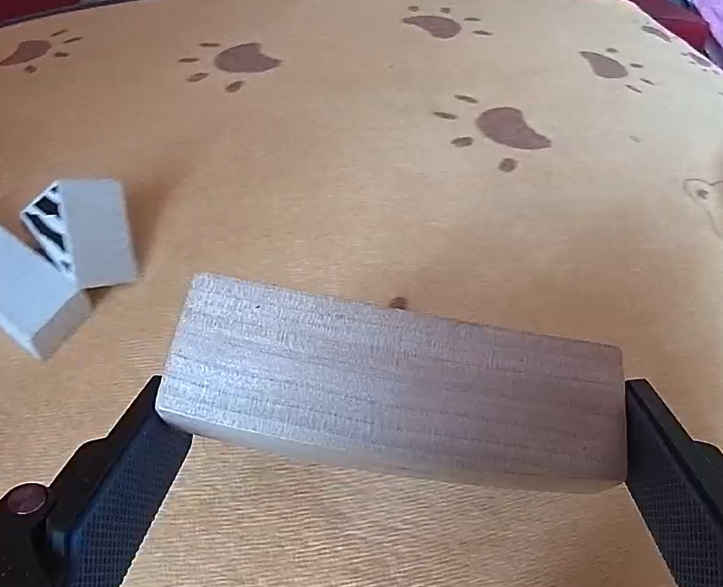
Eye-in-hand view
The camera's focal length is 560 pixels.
**Question:** depth check: the surface at (620, 585) vs the surface at (361, 50), which is farther
**Answer:** The surface at (361, 50)

**Question:** depth check: the surface at (153, 144) vs the surface at (86, 430), which is farther
**Answer:** The surface at (153, 144)

**Question:** depth check: the surface at (160, 319) vs the surface at (257, 39), which is farther
**Answer:** The surface at (257, 39)

**Question:** Can you measure the surface at (344, 368) to the surface at (160, 319)?
**Answer:** Around 116 mm

